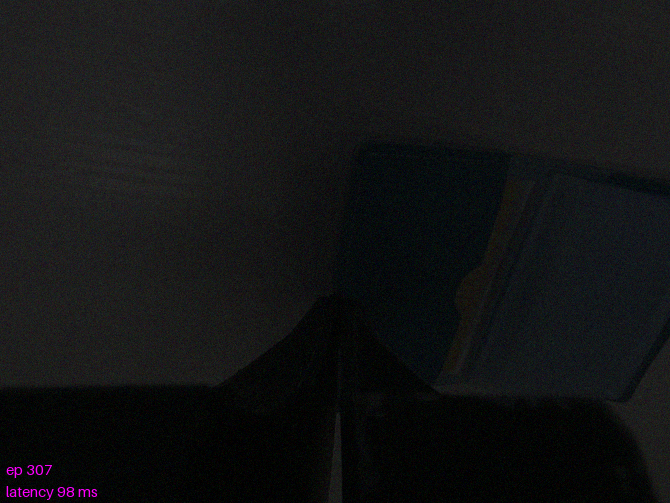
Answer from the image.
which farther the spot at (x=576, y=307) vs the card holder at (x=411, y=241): spot at (x=576, y=307)
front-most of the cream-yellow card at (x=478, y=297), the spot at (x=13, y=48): spot at (x=13, y=48)
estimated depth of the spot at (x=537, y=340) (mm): 187
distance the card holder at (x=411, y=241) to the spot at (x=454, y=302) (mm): 34
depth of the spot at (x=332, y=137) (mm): 146
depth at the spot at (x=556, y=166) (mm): 158
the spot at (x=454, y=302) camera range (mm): 168
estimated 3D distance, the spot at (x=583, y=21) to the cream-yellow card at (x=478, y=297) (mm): 99
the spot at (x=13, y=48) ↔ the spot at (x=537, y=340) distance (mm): 204
